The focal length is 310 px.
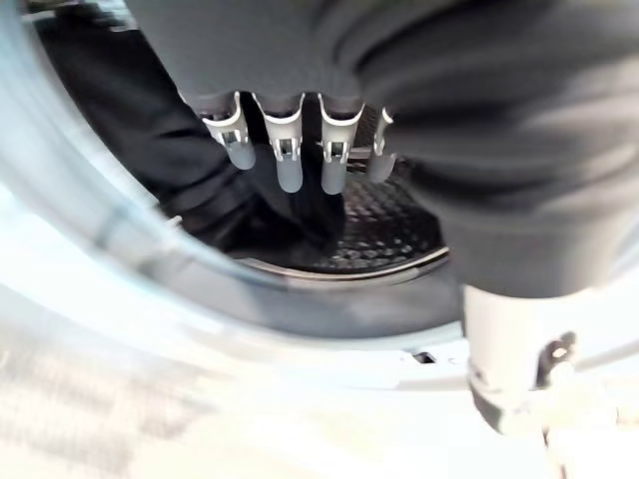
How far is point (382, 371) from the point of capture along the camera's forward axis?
9.76 inches

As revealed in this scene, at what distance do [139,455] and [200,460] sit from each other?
8.4 centimetres

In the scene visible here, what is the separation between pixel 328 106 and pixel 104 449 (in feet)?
1.532

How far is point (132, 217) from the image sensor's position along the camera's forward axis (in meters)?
0.206

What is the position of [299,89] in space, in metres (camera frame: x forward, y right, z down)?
(0.076, -0.006, -0.041)

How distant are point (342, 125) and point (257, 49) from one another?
0.074 m

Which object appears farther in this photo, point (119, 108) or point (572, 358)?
point (119, 108)

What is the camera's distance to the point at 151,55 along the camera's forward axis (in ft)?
0.477

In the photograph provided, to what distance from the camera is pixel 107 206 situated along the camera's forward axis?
195 millimetres

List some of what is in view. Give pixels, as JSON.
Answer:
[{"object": "perforated drum", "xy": [389, 225]}]

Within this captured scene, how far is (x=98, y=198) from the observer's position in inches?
7.47

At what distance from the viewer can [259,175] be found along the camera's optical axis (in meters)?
0.195

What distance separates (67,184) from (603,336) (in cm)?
31.5

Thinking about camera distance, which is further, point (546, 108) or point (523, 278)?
point (523, 278)

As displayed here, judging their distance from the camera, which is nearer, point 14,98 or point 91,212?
point 14,98

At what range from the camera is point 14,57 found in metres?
0.134

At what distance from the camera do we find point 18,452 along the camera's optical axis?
1.046ft

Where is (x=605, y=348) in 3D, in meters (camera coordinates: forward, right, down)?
(0.178, 0.163, 0.053)
